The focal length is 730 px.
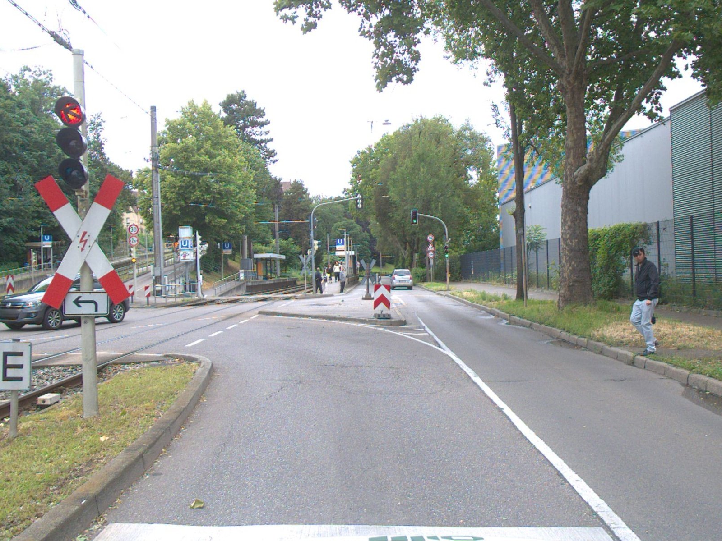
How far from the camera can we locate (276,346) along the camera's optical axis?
1513cm

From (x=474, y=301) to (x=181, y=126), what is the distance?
3450 cm

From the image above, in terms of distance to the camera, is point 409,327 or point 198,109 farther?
point 198,109

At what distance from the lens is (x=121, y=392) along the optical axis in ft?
28.6

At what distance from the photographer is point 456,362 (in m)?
12.5

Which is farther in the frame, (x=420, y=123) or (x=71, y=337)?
(x=420, y=123)

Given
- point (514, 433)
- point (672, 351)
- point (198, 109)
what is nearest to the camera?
point (514, 433)

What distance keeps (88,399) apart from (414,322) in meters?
14.6

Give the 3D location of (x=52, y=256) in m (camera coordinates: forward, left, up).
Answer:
(79.26, 33.02, 1.43)

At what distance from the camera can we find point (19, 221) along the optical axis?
223 feet

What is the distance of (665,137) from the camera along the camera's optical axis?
30398 millimetres

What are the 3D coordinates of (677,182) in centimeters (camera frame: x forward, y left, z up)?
(2835, -1251, 331)

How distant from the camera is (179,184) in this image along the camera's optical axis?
57014 mm

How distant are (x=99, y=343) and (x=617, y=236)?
18.2 meters

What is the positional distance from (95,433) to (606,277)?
24.3 meters

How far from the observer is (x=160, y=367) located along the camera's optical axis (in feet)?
39.0

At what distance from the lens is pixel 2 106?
2645 inches

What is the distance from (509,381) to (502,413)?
2632 millimetres

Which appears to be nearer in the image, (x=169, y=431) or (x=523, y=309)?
(x=169, y=431)

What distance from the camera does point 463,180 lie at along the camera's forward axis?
2979 inches

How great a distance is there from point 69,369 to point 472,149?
64007 mm

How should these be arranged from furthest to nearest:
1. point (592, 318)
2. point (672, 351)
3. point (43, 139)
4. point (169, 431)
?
point (43, 139) → point (592, 318) → point (672, 351) → point (169, 431)

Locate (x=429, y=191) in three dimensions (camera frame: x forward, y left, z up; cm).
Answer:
(6598, -625, 684)
